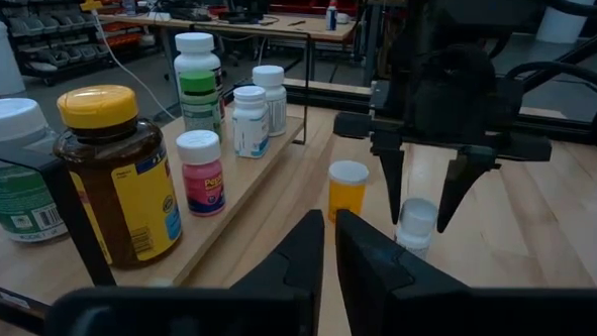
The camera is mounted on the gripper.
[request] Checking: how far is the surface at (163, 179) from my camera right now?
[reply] 0.25 m
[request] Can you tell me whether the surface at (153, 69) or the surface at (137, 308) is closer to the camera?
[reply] the surface at (137, 308)
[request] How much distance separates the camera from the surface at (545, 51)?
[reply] 4.04 m
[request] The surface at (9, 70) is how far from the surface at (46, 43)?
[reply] 0.50 m
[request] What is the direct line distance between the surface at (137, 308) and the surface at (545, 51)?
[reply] 5.30 m
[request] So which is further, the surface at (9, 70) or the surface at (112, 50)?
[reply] the surface at (112, 50)
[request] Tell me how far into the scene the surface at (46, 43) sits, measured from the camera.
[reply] 3.35 m
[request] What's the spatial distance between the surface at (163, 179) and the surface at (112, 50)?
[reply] 4.08 m
